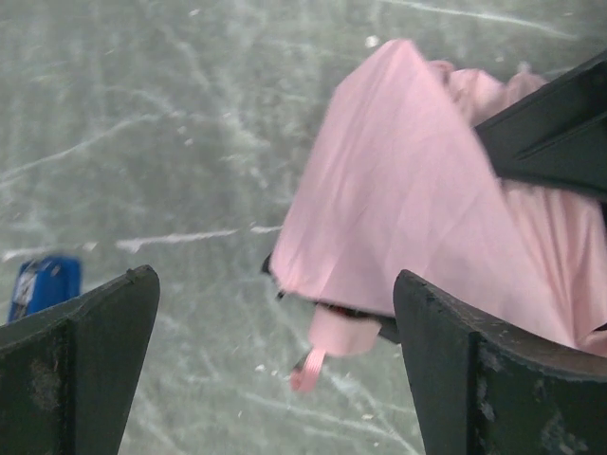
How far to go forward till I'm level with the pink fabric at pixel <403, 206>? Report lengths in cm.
4.0 centimetres
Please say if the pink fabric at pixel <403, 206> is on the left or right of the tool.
right
